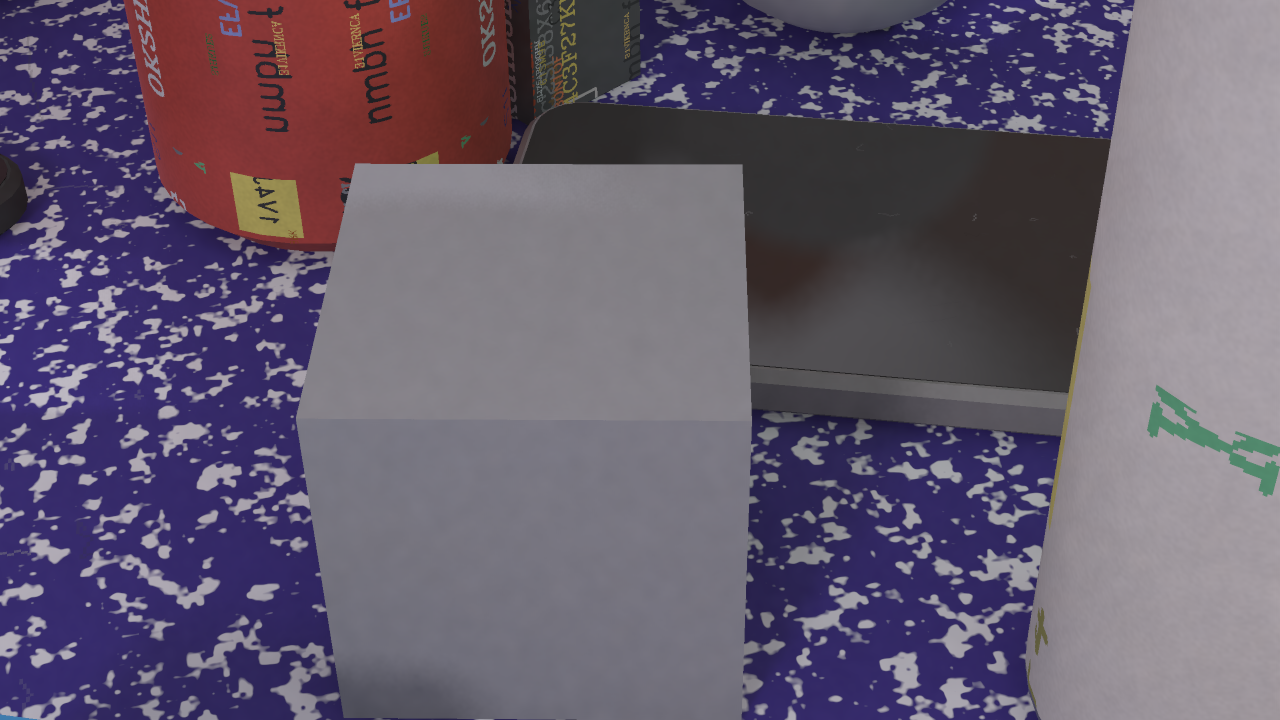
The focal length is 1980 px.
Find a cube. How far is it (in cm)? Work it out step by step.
Position in the image: (534, 442)
Edge pixels: (299, 441), (750, 441)
Apparent size = 750 - 299 = 451 px
Real size ≈ 5.0 cm
Depth = focal length * real size / apparent size = 1980 * 5.0 / 451 = 22.0 cm
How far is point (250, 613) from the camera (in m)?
0.26
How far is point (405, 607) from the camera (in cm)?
23.7
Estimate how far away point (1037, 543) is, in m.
0.27
